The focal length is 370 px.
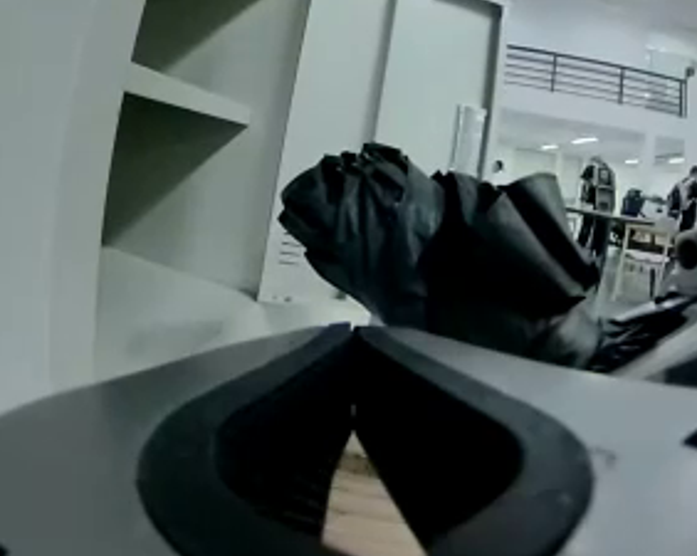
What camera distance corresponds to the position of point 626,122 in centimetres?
487.6

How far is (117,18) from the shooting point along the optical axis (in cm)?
11.9

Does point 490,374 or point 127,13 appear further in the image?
point 127,13

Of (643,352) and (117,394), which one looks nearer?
(117,394)

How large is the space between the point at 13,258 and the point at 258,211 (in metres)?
0.301

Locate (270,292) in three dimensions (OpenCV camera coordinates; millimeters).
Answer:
(-88, 19, 434)

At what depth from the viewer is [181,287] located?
1.378 feet

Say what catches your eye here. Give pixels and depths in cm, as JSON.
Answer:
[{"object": "umbrella", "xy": [436, 240], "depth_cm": 16.5}]

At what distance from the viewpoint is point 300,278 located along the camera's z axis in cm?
44.3

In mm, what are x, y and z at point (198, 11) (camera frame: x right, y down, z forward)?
(-198, -324, 368)

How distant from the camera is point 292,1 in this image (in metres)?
0.346

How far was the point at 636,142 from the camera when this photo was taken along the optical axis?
16.363 ft

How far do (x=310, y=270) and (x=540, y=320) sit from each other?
31.0 cm

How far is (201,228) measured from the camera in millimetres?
443

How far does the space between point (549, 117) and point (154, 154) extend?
240.26 inches

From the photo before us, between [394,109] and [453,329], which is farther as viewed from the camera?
[394,109]

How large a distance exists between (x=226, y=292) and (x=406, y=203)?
320mm

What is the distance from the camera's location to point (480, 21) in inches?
14.91
